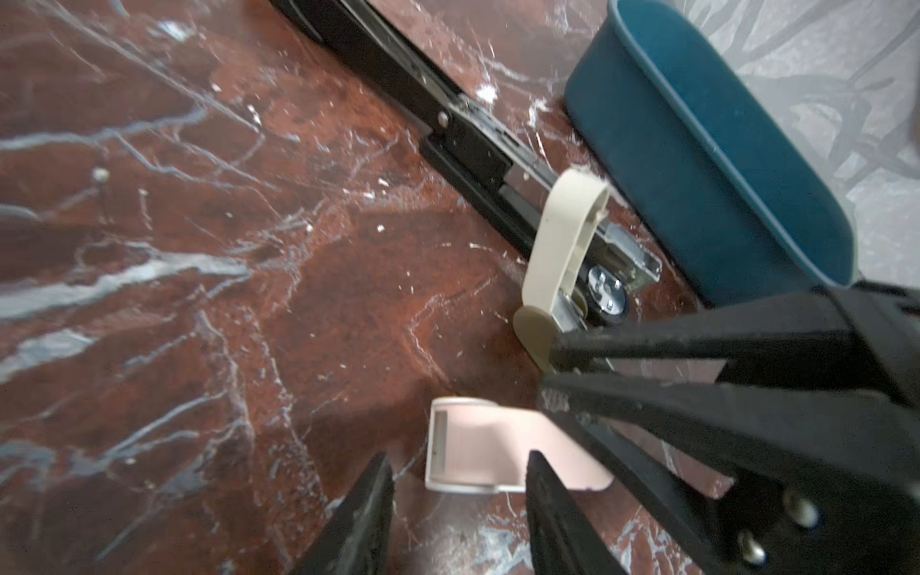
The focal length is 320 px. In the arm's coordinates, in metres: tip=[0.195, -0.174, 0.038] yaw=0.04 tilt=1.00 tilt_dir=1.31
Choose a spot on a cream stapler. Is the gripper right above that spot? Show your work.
Cream stapler: pixel (561, 243)
Where the gripper would land: (441, 471)
Error right in the image ≈ 0.035 m
Error up in the image ≈ 0.071 m
Image right, in the arm's axes = (cos(yaw), sin(yaw)) = (cos(0.04), sin(0.04)) = (0.999, 0.040)
Image up, in the arm's axes = (-sin(yaw), cos(yaw)) = (-0.040, 0.999)
Move = error right · image right + error up · image up = 0.035 · (0.999, 0.040) + 0.071 · (-0.040, 0.999) = (0.032, 0.072) m
Goal = tip + move = (0.195, -0.174) + (0.032, 0.072) = (0.227, -0.102) m
Distance to move = √(0.032² + 0.072²) = 0.079 m
Lined up (within 0.02 m)? 0.079 ≥ 0.02, so no
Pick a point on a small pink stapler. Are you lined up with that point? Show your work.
Small pink stapler: pixel (477, 449)
Where the gripper would land: (441, 471)
Error right in the image ≈ 0.010 m
Error up in the image ≈ 0.007 m
Image right, in the arm's axes = (cos(yaw), sin(yaw)) = (cos(0.04), sin(0.04)) = (0.999, 0.040)
Image up, in the arm's axes = (-sin(yaw), cos(yaw)) = (-0.040, 0.999)
Move = error right · image right + error up · image up = 0.010 · (0.999, 0.040) + 0.007 · (-0.040, 0.999) = (0.010, 0.007) m
Goal = tip + move = (0.195, -0.174) + (0.010, 0.007) = (0.205, -0.167) m
Distance to move = √(0.010² + 0.007²) = 0.012 m
Lined up (within 0.02 m)? 0.012 < 0.02, so yes
